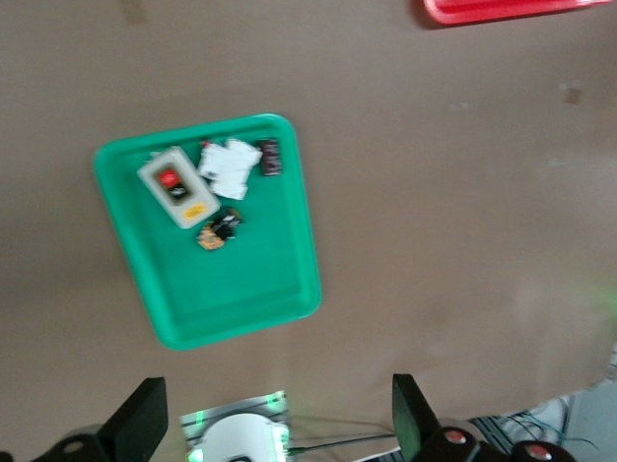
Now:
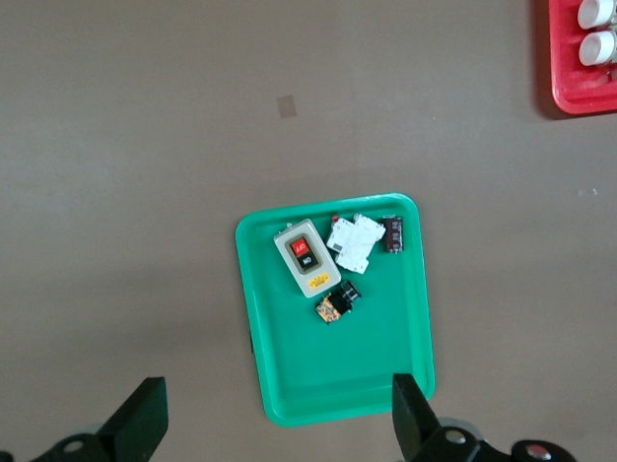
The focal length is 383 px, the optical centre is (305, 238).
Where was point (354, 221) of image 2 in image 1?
[226, 146]
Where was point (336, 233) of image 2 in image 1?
[208, 160]
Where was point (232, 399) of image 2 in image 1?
[124, 332]
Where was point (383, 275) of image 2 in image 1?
[264, 198]
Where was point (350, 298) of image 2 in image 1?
[230, 225]
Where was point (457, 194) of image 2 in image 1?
[335, 111]
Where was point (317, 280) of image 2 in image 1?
[193, 210]
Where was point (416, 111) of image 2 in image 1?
[287, 18]
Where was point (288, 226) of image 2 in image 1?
[152, 155]
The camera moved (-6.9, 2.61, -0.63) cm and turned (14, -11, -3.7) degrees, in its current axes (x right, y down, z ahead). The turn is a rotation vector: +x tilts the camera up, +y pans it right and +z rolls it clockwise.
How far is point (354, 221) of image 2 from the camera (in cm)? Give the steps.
In image 1: (226, 146)
Lens distortion: small
With the camera's turn undone = (226, 146) rotated by (-14, 11, 3.7) degrees = (305, 240)
Disparity in x = 305 - 354 = -49 px
Pixels from centre = 305 - 305 = 0 px
Depth = (focal length * move right - pixels from centre * move ahead) / disparity = (383 * (-6.9) - 0 * (-0.63)) / (-49) = (-2642.7 - 0) / (-49) = -2642.7 / (-49) = 53.9 cm
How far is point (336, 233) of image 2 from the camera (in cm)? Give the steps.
In image 1: (208, 160)
Lens distortion: small
With the camera's turn undone = (208, 160) rotated by (-14, 11, 3.7) degrees = (287, 252)
Disparity in x = 287 - 336 = -49 px
Pixels from centre = 287 - 305 = -18 px
Depth = (focal length * move right - pixels from centre * move ahead) / disparity = (383 * (-6.9) - (-18) * (-0.63)) / (-49) = (-2642.7 - 11.34) / (-49) = -2654.04 / (-49) = 54.2 cm
